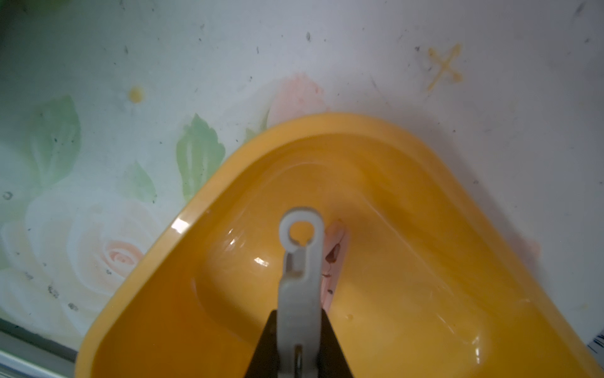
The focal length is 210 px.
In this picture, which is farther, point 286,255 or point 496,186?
point 496,186

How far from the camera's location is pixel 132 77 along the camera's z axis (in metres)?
0.118

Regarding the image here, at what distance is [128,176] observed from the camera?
0.129 meters

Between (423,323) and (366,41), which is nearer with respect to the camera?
(366,41)

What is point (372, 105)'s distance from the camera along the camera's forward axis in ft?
0.424

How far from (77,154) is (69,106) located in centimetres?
2.4

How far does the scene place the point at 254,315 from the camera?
0.503ft

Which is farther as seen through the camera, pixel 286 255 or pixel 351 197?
pixel 351 197

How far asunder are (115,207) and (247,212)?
0.082 meters

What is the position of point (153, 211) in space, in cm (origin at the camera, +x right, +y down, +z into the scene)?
(-9.1, 0.8, 13.5)

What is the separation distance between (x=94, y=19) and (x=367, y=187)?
17.3 cm

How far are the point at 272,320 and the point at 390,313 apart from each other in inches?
4.60

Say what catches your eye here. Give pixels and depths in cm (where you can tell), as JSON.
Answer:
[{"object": "yellow tub", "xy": [425, 183]}, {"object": "pink clothespin", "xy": [333, 258], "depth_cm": 13.9}, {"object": "white clothespin", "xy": [300, 278]}]

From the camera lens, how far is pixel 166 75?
11.9 centimetres

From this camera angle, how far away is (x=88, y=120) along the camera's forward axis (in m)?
0.121

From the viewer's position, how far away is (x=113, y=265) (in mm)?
141

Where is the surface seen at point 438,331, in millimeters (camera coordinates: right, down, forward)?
(110, 96, 163)

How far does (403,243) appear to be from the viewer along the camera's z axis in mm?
145
